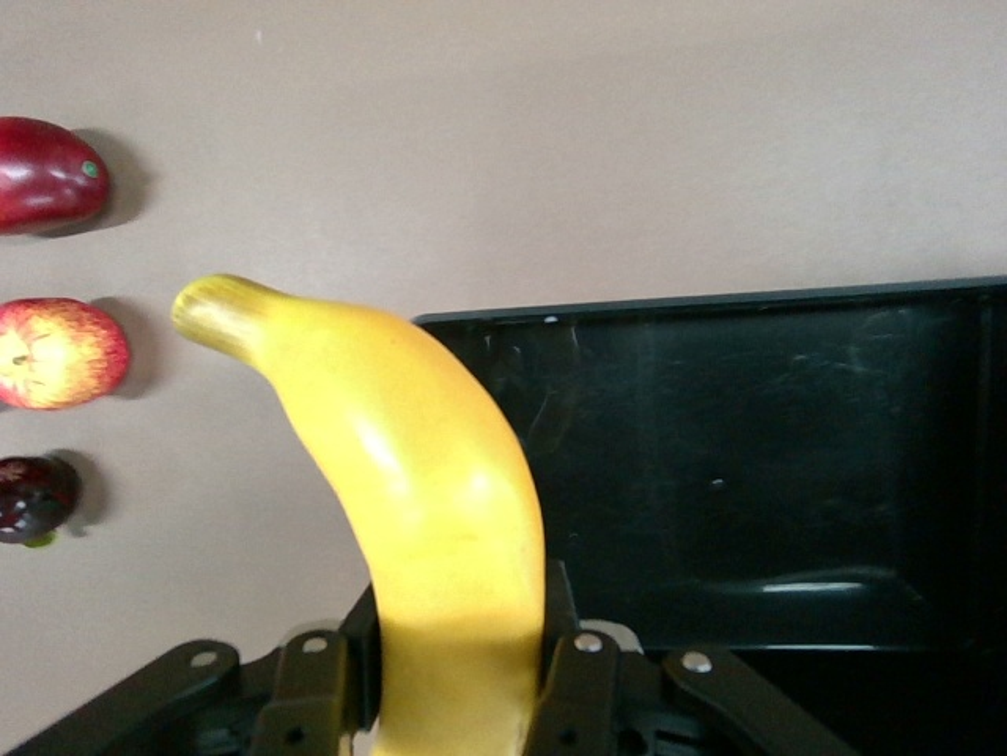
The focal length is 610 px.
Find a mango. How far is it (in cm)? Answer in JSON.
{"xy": [47, 172], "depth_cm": 35.2}
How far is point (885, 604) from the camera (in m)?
0.373
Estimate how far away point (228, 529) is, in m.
0.429
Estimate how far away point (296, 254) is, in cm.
38.9
